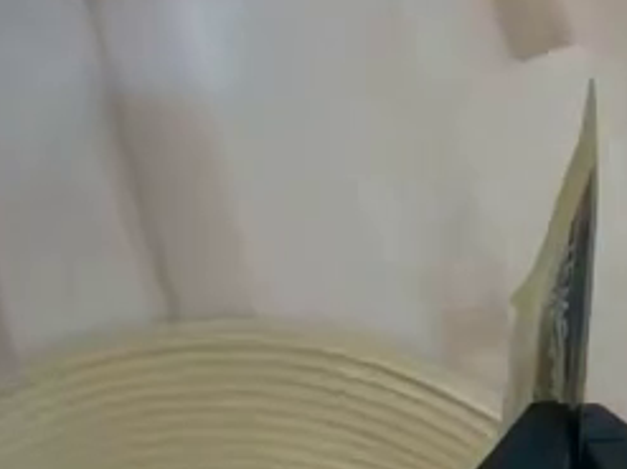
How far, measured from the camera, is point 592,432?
0.090 m

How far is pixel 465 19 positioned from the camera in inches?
12.18

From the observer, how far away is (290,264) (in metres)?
0.296

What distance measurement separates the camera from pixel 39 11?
345 millimetres

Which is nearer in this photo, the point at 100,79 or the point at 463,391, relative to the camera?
the point at 463,391

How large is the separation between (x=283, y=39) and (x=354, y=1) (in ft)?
0.098

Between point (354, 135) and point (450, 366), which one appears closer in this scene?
point (450, 366)

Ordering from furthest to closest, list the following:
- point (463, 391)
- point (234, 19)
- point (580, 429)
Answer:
1. point (234, 19)
2. point (463, 391)
3. point (580, 429)

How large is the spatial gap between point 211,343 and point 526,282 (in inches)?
4.28

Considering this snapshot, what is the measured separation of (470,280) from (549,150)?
0.055 m

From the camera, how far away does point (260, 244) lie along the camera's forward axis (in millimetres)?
300

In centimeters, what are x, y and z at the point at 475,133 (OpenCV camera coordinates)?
(5.8, -3.6, 29.6)

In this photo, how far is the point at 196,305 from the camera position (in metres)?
0.299

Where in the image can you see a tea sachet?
(569, 275)

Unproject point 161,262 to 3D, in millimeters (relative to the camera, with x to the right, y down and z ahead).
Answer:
(-50, 10, 306)

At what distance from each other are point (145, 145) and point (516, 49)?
138 mm

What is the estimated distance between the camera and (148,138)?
32.1 centimetres

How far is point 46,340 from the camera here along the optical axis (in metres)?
0.306
